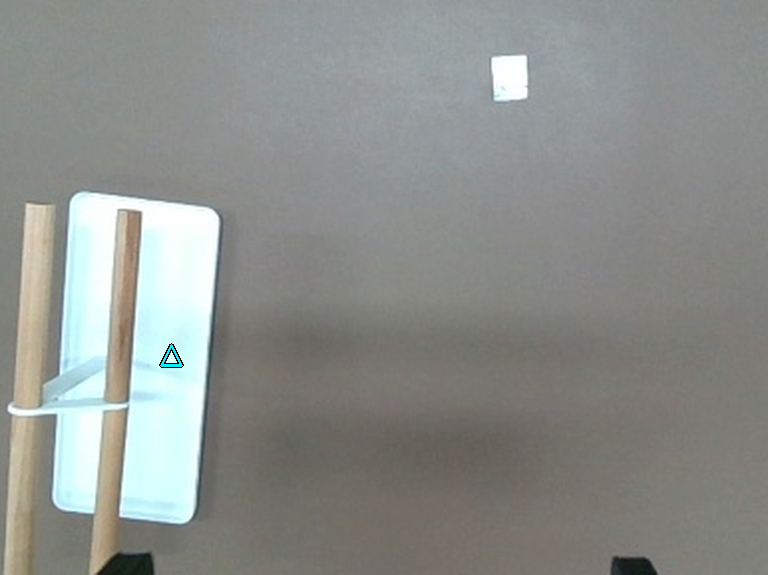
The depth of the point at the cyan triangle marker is 0.565 m.
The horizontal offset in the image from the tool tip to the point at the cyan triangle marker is 0.182 m left.
